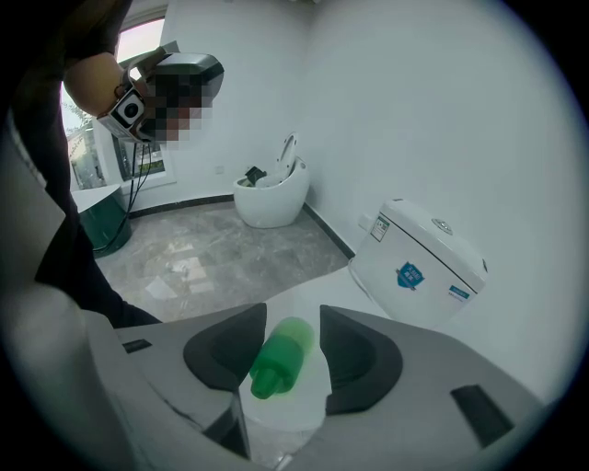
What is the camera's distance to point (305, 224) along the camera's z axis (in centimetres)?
166.2

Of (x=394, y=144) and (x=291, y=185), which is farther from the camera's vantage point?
(x=291, y=185)

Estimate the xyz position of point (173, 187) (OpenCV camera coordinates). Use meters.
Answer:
(-1.670, -0.658, 1.536)

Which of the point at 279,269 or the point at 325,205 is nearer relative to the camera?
the point at 279,269

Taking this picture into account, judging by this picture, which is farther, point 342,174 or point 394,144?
point 342,174

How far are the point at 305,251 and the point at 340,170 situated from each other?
0.84m

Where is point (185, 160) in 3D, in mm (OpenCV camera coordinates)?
(-1403, -964, 1421)

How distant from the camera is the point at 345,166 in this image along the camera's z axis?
3.614 feet

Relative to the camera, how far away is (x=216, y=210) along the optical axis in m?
1.75

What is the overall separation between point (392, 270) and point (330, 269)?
33.03 inches

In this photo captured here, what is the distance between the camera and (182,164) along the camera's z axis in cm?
143.1

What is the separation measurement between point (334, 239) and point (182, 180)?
2117mm

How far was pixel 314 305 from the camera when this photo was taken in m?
0.39

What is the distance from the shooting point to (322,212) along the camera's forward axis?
5.102ft

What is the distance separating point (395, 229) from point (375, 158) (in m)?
0.75

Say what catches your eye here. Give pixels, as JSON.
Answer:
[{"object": "green bottle", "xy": [286, 349]}]

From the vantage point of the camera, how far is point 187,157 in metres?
1.41

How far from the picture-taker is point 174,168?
1.42 metres
